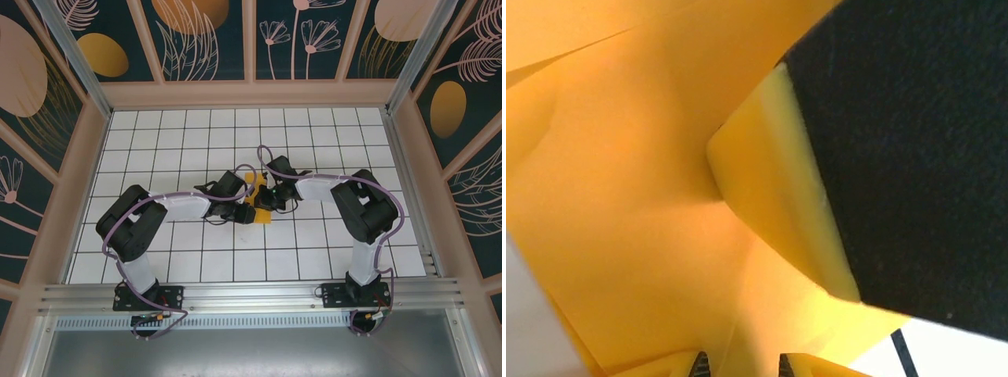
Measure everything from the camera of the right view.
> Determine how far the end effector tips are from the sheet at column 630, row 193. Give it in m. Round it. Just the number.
0.05
